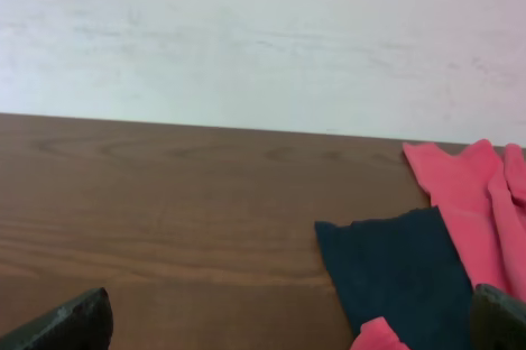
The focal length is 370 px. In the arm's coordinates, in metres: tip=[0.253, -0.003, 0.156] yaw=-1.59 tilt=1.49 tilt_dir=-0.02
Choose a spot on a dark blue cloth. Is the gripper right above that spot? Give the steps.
Dark blue cloth: at (391, 259)
Going straight down, the gripper lands: below the picture
Gap right in the picture ≈ 0.109 m
Gap up in the picture ≈ 0.209 m
Picture right, in the arm's axes = (cos(yaw), sin(yaw)) = (cos(-1.59), sin(-1.59)) = (-0.019, -1.000)
Picture up, in the arm's axes = (-sin(yaw), cos(yaw)) = (1.000, -0.019)
Move = gap right × picture right + gap up × picture up = 0.109 × (-0.019, -1.000) + 0.209 × (1.000, -0.019) = (0.207, -0.113) m
Goal = tip + move = (0.253, -0.003) + (0.207, -0.113) = (0.460, -0.116) m
Length of the move = √(0.207² + (-0.113)²) = 0.236 m
Lined up (within 0.02 m)? 0.236 ≥ 0.02, so no
